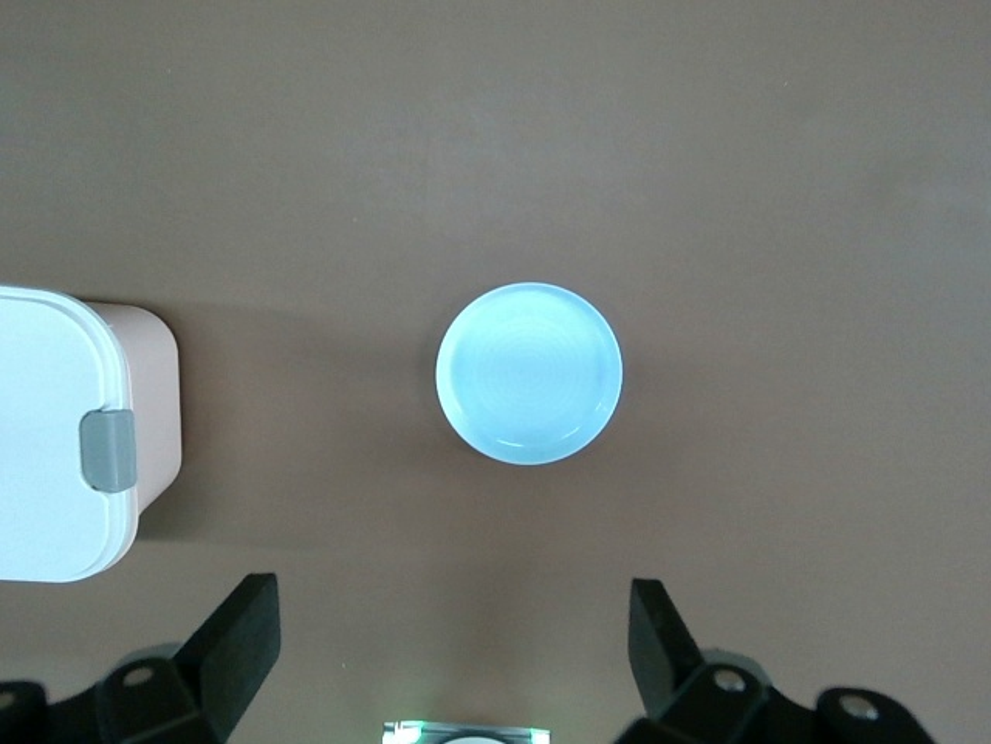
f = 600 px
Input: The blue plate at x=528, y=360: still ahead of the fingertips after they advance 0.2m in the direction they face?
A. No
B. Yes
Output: B
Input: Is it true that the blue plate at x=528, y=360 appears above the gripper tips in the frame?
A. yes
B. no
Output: A
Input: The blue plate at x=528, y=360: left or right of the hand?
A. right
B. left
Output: A
